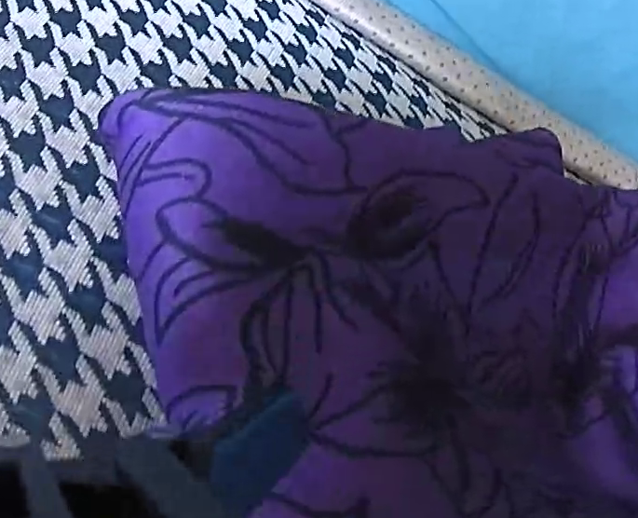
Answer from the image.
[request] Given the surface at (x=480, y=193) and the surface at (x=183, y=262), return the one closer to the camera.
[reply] the surface at (x=183, y=262)
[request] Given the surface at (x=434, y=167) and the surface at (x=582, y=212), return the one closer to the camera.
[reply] the surface at (x=434, y=167)
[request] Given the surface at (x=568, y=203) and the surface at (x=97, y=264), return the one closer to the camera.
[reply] the surface at (x=97, y=264)
